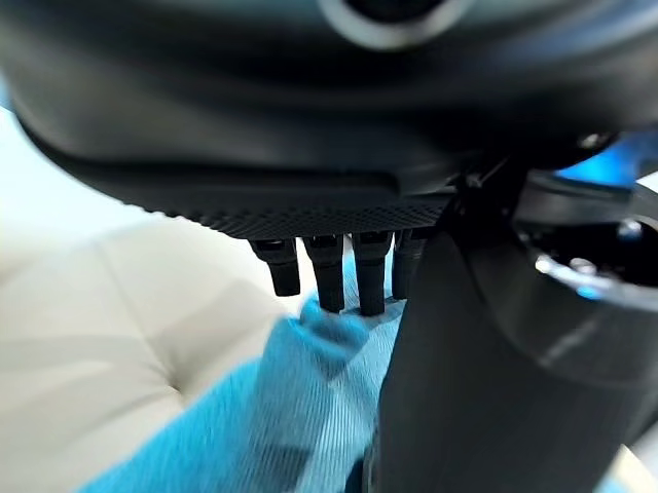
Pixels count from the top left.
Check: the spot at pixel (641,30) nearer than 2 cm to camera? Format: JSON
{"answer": false}
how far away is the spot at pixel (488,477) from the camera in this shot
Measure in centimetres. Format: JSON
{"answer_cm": 6.1}
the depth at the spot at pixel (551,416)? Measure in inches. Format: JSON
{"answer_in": 2.1}
